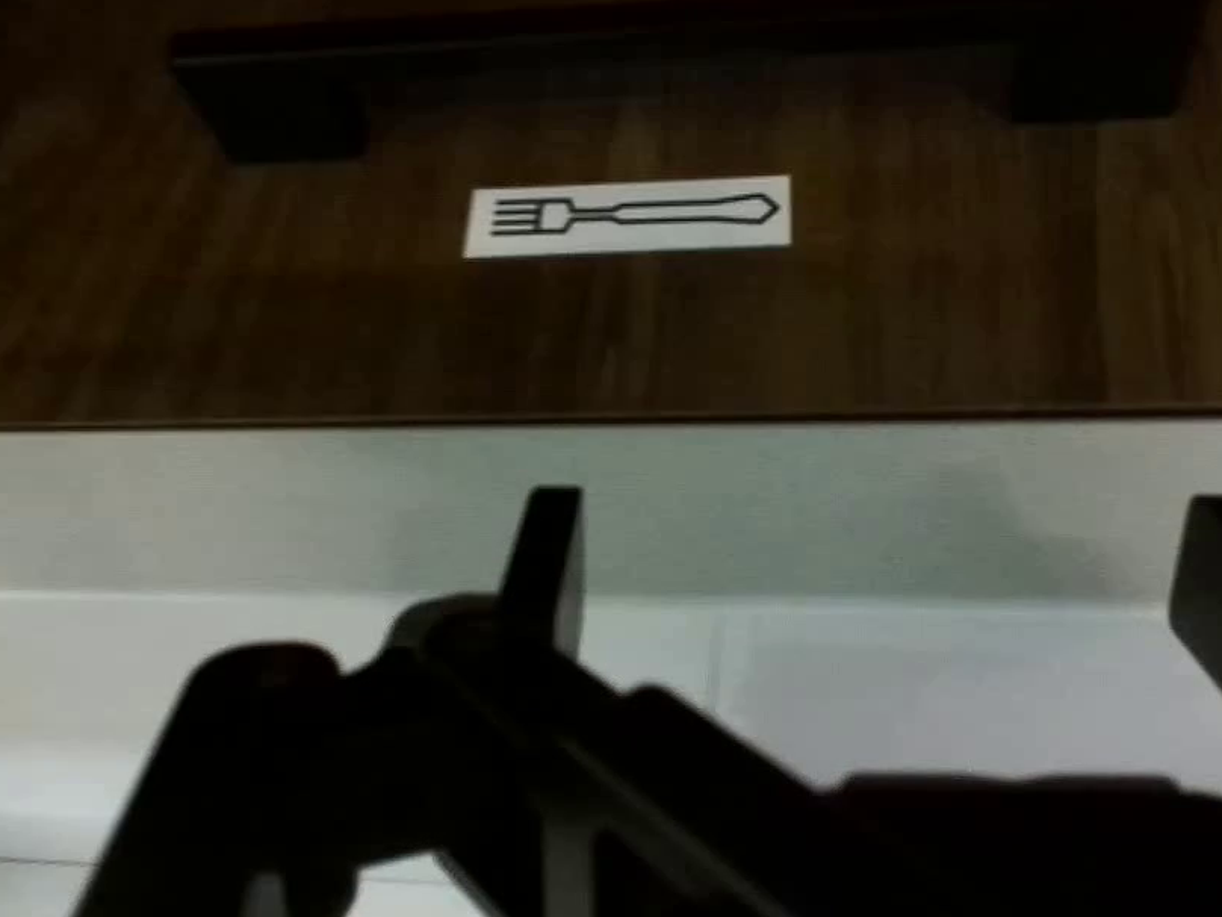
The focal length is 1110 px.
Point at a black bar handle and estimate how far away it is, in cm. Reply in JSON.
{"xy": [691, 23], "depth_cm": 23.0}
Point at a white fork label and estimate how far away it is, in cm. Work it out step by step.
Pixel: (626, 217)
Edges: (466, 224), (791, 211)
Size in pixels = √((791 - 466)² + (224 - 211)²) = 325 px
Actual size ≈ 7.1 cm
Depth = focal length × actual size / size in pixels = 1110 × 7.1 / 325 = 24.2 cm
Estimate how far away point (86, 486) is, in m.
0.226
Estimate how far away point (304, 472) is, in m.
0.219
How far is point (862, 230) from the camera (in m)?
0.230
